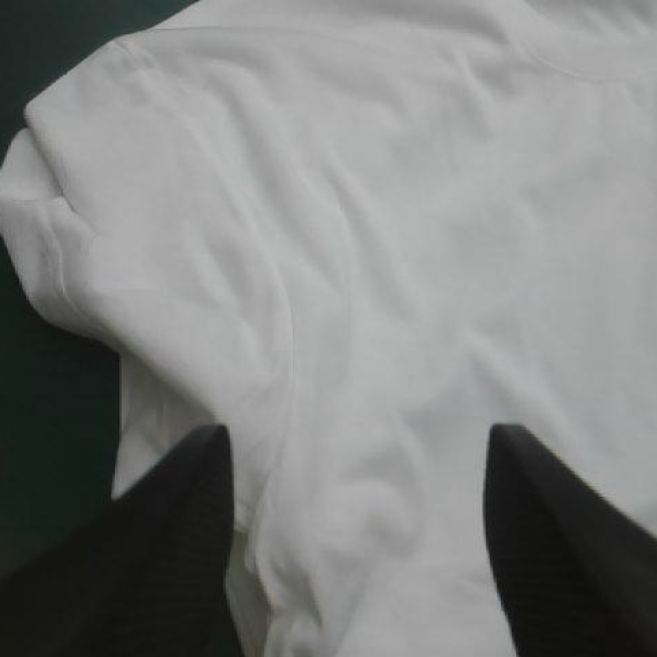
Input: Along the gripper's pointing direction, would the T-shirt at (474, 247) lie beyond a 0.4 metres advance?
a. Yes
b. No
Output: b
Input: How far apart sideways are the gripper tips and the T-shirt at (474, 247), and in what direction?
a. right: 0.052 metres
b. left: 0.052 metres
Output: a
